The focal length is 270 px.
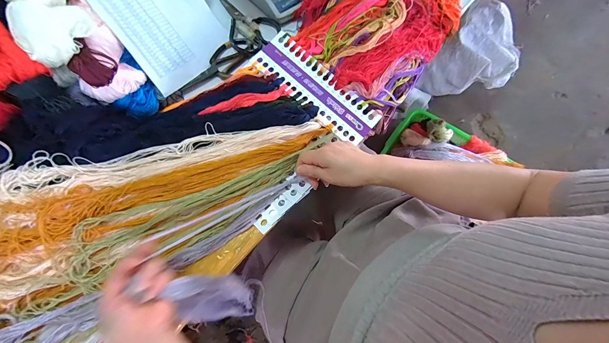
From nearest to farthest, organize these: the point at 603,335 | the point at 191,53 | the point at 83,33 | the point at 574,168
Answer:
1. the point at 603,335
2. the point at 83,33
3. the point at 191,53
4. the point at 574,168

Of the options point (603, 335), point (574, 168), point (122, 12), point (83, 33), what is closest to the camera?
point (603, 335)

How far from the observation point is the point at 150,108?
504 mm

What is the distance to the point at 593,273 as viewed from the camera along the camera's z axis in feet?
0.60

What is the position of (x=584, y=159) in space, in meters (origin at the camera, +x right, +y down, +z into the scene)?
(1.137, -0.048, 1.089)

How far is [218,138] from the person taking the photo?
1.449 ft

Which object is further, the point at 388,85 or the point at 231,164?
the point at 388,85

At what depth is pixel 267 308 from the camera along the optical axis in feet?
1.75

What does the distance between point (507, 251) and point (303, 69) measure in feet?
1.31

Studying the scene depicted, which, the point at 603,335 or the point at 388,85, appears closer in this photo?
the point at 603,335

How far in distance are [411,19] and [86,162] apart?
646 mm

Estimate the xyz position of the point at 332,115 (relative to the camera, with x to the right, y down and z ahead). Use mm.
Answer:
(49, -97, 467)

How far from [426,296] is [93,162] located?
0.52 m

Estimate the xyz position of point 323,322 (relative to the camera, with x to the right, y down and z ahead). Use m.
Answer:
(0.031, 0.240, 0.423)

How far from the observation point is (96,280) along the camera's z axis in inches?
16.58

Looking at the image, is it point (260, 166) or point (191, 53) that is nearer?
point (260, 166)

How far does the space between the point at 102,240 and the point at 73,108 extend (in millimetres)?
222

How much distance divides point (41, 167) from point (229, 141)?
0.28 metres

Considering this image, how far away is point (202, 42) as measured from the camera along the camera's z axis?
22.16 inches

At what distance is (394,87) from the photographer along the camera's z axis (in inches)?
19.98

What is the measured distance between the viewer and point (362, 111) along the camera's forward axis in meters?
0.48

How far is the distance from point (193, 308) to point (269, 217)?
0.555ft

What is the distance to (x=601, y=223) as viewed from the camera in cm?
21.3
